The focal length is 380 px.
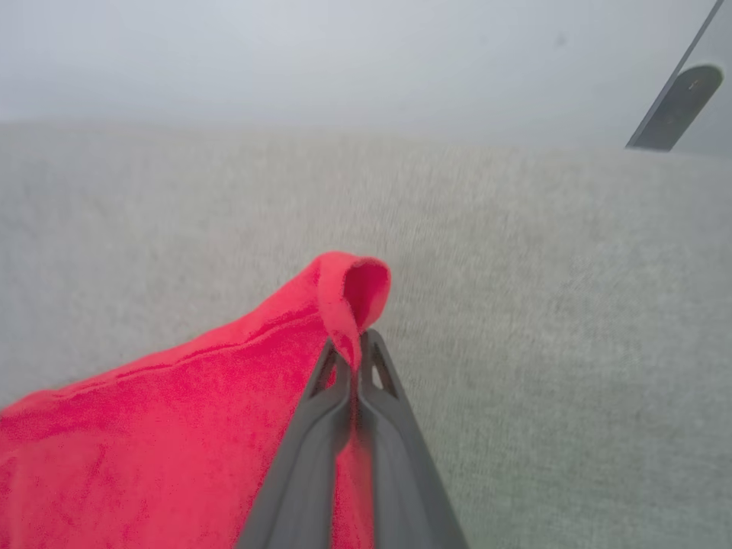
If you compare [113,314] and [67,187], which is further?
[67,187]

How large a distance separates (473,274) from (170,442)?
157mm

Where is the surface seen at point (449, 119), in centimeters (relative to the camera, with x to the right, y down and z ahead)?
(8.7, -16.4, 40.4)

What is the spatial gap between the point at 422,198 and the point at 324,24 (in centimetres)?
22.0

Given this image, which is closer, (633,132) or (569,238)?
(569,238)

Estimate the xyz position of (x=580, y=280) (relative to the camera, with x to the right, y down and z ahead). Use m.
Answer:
(0.104, 0.003, 0.188)

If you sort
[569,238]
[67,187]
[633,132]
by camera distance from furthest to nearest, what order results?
[633,132] > [67,187] > [569,238]

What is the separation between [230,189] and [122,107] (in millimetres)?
330

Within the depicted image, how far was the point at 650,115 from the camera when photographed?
0.37 meters

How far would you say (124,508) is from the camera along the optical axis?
0.14m

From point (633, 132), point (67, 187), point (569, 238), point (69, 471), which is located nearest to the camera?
point (69, 471)

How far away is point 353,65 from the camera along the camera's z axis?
0.36m

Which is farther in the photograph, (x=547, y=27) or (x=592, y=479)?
(x=547, y=27)

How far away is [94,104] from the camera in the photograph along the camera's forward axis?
17.62 inches

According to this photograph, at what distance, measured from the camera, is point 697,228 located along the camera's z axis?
19.5 cm

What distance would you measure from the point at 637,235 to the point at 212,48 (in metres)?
0.40

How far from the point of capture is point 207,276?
21.3 centimetres

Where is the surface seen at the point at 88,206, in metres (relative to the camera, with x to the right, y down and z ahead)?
(-0.197, -0.048, 0.255)

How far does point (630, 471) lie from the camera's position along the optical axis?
15.0 centimetres

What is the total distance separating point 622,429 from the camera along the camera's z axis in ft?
0.51

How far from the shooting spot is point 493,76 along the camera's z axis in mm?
354

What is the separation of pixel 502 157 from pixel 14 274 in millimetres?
323

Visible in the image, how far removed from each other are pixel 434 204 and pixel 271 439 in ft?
0.48
